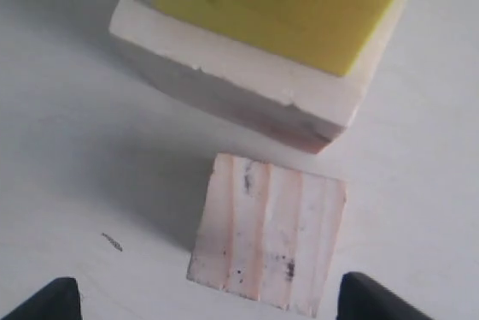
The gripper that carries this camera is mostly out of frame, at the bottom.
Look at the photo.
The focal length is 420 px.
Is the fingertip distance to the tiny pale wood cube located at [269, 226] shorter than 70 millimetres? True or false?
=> true
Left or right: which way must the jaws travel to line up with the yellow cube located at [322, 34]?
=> Compared with the jaws, the yellow cube located at [322, 34] is off to the right.
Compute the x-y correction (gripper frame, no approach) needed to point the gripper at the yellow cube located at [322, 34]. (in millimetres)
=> The in-plane displacement from the gripper axis to the yellow cube located at [322, 34] amounts to 26 millimetres right and 73 millimetres up.
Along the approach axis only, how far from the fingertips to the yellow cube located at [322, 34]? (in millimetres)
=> Along the tool axis, the yellow cube located at [322, 34] sits beyond the tool tip by 5 millimetres.
